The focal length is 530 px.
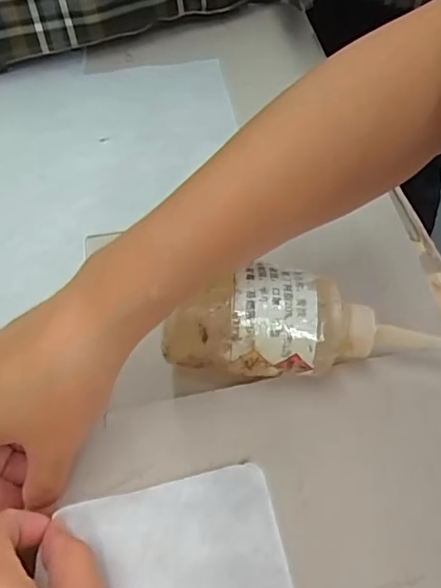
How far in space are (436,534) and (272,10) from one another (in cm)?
50.2

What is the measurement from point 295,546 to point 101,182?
29.0cm

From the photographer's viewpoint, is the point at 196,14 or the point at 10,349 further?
the point at 196,14

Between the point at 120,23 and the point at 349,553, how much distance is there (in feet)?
1.553

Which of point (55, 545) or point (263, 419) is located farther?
point (263, 419)

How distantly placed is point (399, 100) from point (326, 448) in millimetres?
185

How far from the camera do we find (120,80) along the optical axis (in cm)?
48.6

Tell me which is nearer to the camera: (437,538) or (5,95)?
(437,538)

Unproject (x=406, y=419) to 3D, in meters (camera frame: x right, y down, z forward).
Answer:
(0.105, 0.071, 0.301)

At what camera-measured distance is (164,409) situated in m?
0.307

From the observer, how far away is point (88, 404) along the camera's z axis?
0.234 metres

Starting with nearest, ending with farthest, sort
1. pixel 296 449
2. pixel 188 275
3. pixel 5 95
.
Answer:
pixel 188 275 < pixel 296 449 < pixel 5 95

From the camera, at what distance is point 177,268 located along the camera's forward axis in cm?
23.0

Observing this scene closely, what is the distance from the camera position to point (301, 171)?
24.1 centimetres

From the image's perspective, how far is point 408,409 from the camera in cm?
30.3

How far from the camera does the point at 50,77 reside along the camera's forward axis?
0.485 meters

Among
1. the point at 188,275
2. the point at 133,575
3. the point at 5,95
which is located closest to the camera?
the point at 188,275

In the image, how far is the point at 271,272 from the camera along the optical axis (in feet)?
0.957

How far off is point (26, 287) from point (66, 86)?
0.218 meters

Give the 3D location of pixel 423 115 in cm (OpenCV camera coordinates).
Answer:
(9.5, -8.4, 24.1)

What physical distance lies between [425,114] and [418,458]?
18.1 centimetres

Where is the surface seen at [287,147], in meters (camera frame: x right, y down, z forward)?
(0.031, -0.069, 0.244)

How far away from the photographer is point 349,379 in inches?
12.33
